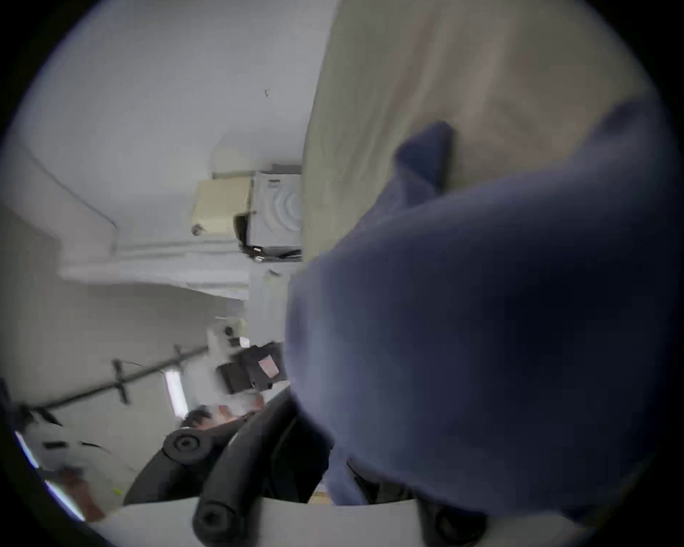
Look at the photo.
How far are the surface at column 199, row 126 and the surface at column 231, row 142 from each other? Answer: 26.3 cm
Which one's nearer, the surface at column 244, row 125 or the surface at column 279, row 141? Answer: the surface at column 244, row 125
Where along the depth axis is the surface at column 231, row 142, counting from the camera? Answer: 105.4 cm
